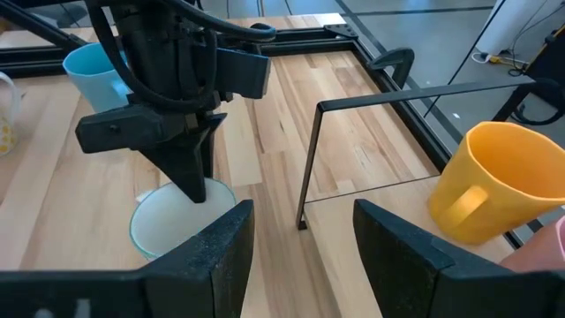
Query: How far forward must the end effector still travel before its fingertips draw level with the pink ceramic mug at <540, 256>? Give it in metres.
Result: 0.068 m.
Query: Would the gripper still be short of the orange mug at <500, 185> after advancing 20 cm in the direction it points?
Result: No.
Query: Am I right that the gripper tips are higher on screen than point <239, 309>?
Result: Yes.
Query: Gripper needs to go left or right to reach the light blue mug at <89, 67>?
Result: Left.
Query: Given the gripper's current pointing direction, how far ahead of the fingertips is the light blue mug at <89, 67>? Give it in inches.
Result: 13.2 in.
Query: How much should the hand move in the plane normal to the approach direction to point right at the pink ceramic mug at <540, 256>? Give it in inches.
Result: 6.9 in to the right / 3.1 in down.
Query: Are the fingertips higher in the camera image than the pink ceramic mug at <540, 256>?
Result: Yes.
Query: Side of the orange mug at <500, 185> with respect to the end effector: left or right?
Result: Right.
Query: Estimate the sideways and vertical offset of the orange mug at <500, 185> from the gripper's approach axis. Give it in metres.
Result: 0.160 m to the right / 0.039 m down.
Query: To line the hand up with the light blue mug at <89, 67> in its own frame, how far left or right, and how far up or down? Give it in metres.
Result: 0.291 m to the left / 0.039 m up.
